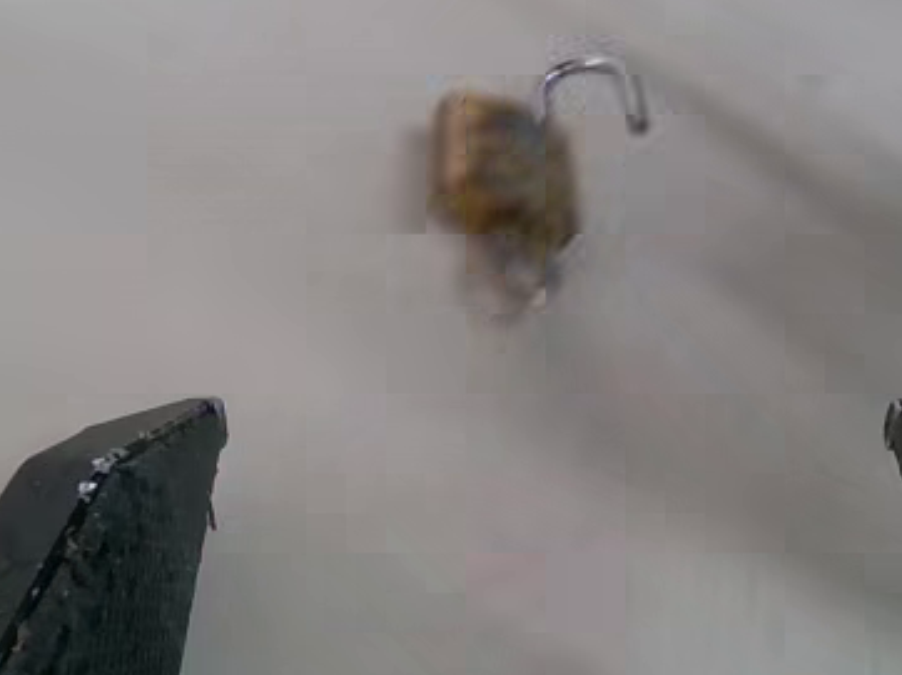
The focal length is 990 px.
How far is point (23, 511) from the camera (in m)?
0.07
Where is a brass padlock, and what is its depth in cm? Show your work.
Pixel: (502, 153)
Edges: (437, 109), (577, 191)
Span in the image = √((577 − 437)² + (191 − 109)²) = 162 px
True span ≈ 2.9 cm
Distance from the camera = focal length × true span / span in the image = 990 × 2.9 / 162 = 17.7 cm
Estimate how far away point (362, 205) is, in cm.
15.8
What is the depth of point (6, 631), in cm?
6.1
